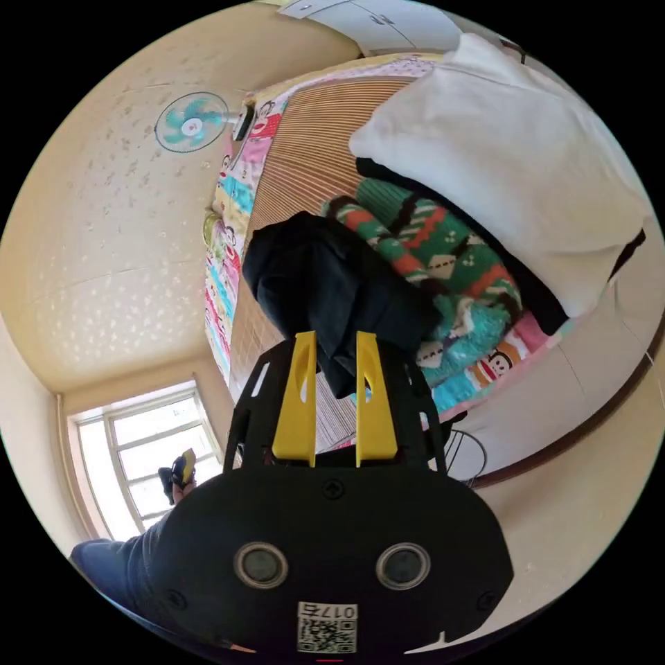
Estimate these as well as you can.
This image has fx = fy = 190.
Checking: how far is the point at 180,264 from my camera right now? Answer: 1.067 meters
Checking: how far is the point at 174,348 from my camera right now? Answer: 1.592 meters
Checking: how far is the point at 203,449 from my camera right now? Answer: 1.505 meters
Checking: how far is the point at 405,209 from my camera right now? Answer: 0.179 meters
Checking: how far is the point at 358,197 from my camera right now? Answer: 0.222 meters
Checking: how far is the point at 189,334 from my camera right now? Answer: 1.594 meters
